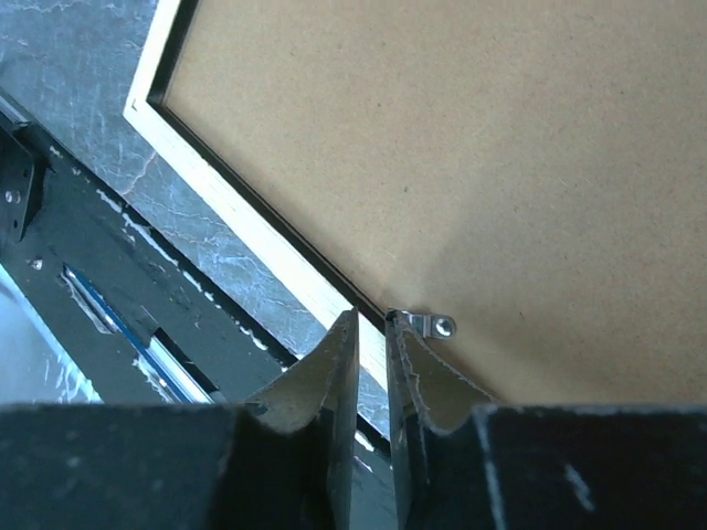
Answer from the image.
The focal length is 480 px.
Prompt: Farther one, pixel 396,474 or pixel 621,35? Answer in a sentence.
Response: I think pixel 396,474.

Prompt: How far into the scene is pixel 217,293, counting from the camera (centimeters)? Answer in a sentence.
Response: I'd say 24.2 cm.

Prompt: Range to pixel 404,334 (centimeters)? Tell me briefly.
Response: Roughly 12.2 cm from the viewpoint.

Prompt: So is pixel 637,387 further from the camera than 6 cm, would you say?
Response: Yep

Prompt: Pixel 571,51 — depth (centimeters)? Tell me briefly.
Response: Depth: 13.1 cm.

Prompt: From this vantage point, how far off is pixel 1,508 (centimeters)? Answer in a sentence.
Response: It's about 3.1 cm away.

